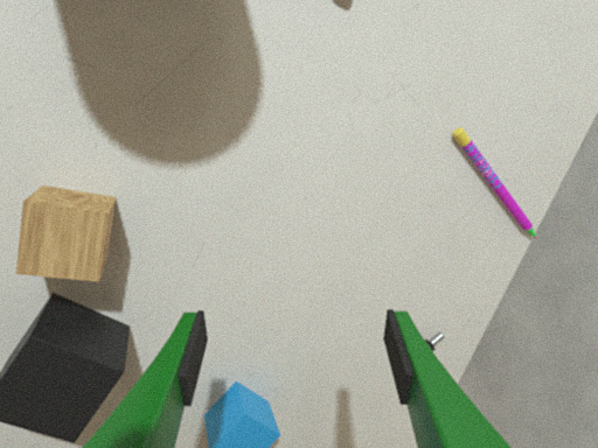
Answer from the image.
the block at (62,369) depth from viewpoint: 182 mm
the pen at (493,180) depth: 270 mm
line length the pen at (493,180) to the cube at (64,233): 247 mm
the spot at pixel (495,230) ↔ the block at (62,369) distance: 273 mm
